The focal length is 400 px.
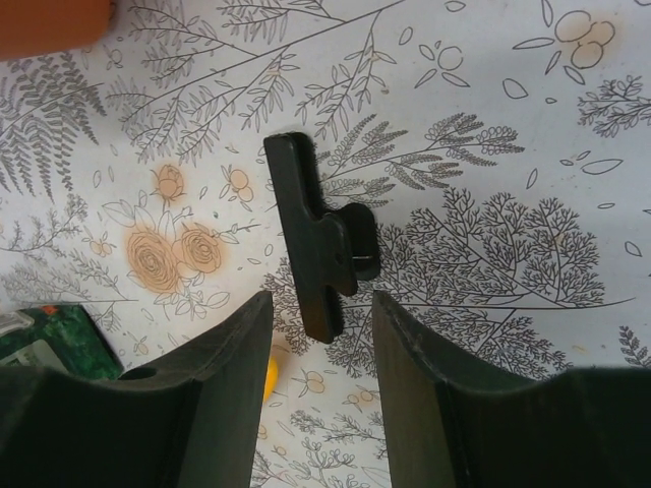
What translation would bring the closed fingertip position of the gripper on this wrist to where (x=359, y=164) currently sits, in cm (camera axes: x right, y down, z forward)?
(1.5, -5.4, 1.7)

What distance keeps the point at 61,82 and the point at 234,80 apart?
0.369 ft

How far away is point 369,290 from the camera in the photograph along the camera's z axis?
187 mm

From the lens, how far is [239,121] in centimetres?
18.0

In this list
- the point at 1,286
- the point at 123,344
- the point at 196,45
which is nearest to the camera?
the point at 196,45

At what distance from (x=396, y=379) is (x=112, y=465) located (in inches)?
2.67

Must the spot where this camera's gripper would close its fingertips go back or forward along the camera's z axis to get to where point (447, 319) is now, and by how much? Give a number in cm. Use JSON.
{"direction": "forward", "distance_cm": 2.8}

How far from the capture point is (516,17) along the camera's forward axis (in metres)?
0.13

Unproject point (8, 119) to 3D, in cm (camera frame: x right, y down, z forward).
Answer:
(-19.5, -7.9, 24.3)

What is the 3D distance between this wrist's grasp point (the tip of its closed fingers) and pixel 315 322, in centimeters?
5.0

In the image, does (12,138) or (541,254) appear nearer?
(541,254)

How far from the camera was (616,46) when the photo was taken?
0.12 metres

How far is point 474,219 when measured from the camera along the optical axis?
156 mm

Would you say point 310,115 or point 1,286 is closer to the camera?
point 310,115

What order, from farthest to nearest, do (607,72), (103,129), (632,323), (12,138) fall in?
1. (12,138)
2. (103,129)
3. (632,323)
4. (607,72)

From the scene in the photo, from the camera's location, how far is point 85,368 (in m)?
0.28

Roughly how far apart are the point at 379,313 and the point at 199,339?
2.24 inches

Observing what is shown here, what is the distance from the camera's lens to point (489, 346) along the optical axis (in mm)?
174

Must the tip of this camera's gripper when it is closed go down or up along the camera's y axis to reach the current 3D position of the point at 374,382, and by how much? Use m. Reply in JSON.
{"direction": "down", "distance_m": 0.051}

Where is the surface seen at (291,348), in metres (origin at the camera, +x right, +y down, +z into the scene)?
(-0.019, 0.055, 0.222)

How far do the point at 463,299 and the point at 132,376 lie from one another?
136 millimetres

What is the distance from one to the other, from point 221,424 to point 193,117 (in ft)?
0.50

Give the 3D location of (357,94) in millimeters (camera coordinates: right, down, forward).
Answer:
(12, -60, 155)

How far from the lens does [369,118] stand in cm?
15.7

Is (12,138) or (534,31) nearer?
(534,31)

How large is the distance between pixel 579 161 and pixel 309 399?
0.589 feet

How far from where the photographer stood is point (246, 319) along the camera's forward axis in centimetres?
11.1
